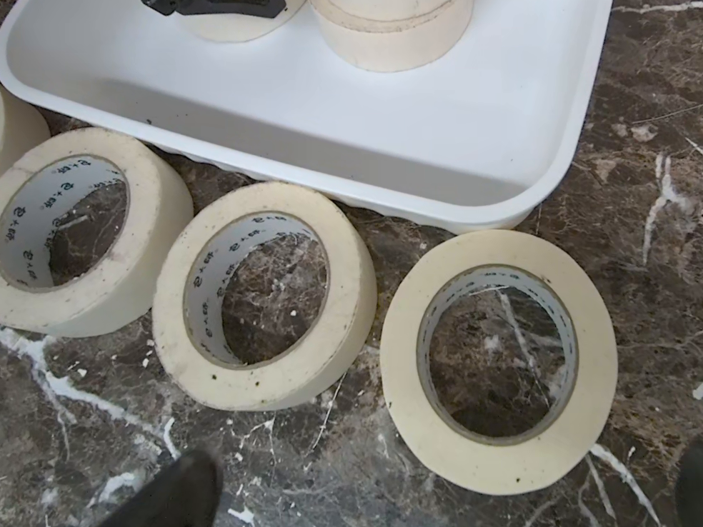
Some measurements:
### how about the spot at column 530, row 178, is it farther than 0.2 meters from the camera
Yep

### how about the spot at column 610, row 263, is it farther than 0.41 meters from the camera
Nope

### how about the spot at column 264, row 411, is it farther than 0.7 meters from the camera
Nope

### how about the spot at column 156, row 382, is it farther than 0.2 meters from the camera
Yep

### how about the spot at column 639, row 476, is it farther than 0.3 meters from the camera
Nope

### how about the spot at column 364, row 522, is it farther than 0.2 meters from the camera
Yep

